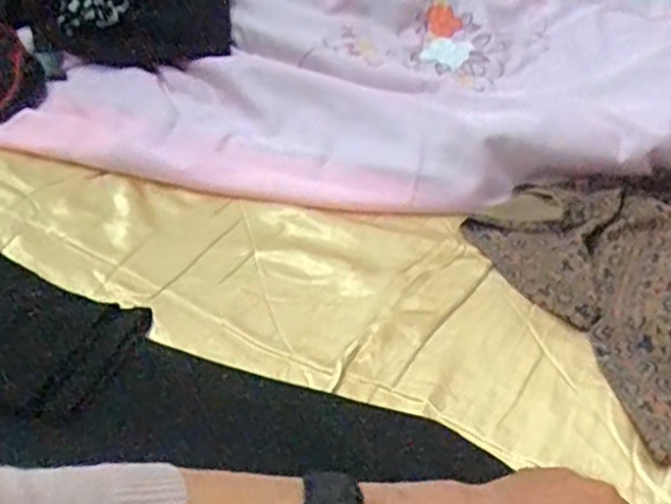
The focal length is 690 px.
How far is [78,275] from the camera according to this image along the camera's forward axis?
2.077ft

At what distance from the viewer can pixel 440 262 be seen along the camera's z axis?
0.718 m

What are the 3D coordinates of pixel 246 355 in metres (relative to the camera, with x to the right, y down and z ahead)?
(-0.073, 0.084, 0.573)

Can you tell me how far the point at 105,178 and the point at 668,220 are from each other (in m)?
0.640

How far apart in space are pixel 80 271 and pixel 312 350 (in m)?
0.229

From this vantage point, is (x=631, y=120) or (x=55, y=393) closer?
(x=55, y=393)

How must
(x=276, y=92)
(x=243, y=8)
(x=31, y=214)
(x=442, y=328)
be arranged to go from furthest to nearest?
(x=243, y=8)
(x=276, y=92)
(x=31, y=214)
(x=442, y=328)

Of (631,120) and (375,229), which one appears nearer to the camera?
(375,229)

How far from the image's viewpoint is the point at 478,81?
100.3cm

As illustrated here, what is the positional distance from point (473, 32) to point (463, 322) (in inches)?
23.88

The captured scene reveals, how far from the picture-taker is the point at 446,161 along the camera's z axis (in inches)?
31.17

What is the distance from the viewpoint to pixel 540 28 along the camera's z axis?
1112mm

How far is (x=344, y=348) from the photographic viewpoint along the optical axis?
23.03 inches

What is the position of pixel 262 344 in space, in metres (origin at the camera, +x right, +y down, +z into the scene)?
(-0.061, 0.077, 0.591)

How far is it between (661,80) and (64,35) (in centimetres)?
88.3

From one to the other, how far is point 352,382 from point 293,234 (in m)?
0.226

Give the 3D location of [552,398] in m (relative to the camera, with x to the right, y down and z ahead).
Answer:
(0.175, 0.118, 0.561)

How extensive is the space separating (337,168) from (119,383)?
1.194ft

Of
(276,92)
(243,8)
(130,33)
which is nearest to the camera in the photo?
(276,92)

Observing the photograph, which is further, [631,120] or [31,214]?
[631,120]

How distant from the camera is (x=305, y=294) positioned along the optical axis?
0.662 m

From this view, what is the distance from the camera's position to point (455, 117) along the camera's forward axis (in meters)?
0.838

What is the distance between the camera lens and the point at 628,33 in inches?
42.36
